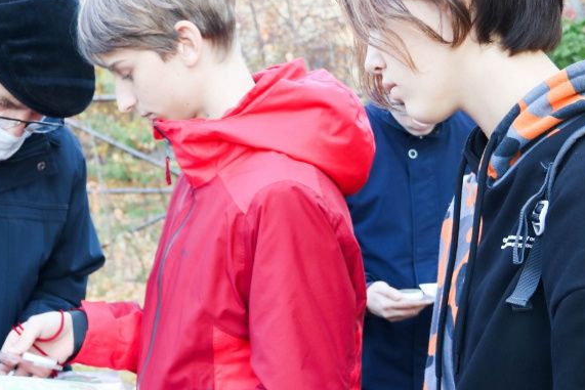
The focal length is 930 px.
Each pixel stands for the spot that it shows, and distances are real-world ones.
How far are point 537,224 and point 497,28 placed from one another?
345 mm

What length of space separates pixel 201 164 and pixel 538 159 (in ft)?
3.08

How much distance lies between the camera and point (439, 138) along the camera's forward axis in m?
3.05

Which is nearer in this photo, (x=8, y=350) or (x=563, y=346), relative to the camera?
(x=563, y=346)

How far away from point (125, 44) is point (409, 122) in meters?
1.17

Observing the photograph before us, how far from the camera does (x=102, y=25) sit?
2096 millimetres

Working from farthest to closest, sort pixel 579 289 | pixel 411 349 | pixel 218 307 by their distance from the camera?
pixel 411 349, pixel 218 307, pixel 579 289

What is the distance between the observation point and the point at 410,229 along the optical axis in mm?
2951

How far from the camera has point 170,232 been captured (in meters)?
2.17

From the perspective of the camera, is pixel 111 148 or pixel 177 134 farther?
pixel 111 148

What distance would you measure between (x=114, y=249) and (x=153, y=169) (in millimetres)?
988

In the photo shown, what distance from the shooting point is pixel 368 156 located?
2061 mm

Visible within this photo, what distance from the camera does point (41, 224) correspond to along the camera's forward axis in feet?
7.94

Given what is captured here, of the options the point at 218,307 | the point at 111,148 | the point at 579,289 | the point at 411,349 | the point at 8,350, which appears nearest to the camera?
the point at 579,289

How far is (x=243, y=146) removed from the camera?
2.02 metres

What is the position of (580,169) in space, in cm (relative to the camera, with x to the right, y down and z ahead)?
(35, -3, 116)

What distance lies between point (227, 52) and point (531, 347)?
120 centimetres

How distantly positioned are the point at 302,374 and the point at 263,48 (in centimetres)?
559

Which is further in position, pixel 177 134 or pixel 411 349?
pixel 411 349

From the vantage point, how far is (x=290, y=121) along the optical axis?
6.61ft

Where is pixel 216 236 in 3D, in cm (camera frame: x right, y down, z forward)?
(-16, 9, 190)

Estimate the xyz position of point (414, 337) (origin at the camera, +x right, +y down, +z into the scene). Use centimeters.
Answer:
(38, 44, 295)

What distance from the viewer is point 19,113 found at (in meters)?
2.29
